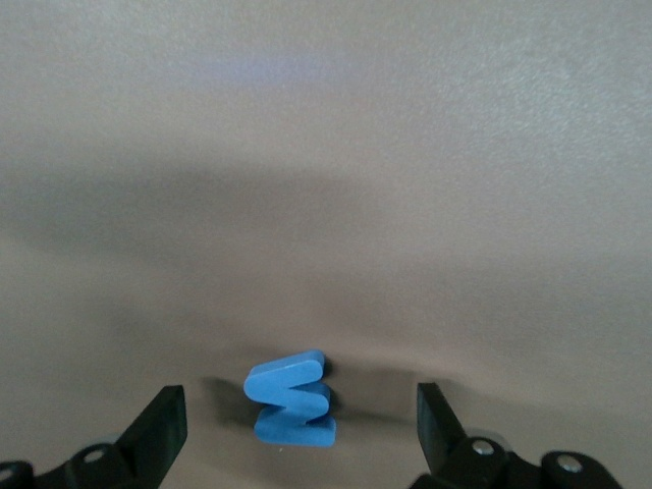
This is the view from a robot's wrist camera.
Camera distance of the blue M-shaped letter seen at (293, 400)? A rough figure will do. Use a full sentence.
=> The distance between the lens and the blue M-shaped letter seen at (293, 400) is 15 centimetres.
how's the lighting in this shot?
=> it's fairly dim and uneven, with soft shadows across the surface.
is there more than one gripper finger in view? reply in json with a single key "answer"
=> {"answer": "yes"}
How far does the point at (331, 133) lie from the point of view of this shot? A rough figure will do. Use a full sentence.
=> From the lens, the point at (331, 133) is about 14 centimetres away.
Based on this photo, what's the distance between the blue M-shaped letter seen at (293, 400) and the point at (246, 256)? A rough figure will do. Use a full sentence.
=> As the crow flies, the blue M-shaped letter seen at (293, 400) to the point at (246, 256) is 6 centimetres.
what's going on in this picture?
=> a blue zigzag-shaped piece, like a letter, sits on a plain greyish-beige surface between two black gripper fingers.
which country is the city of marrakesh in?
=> marrakesh is in morocco.
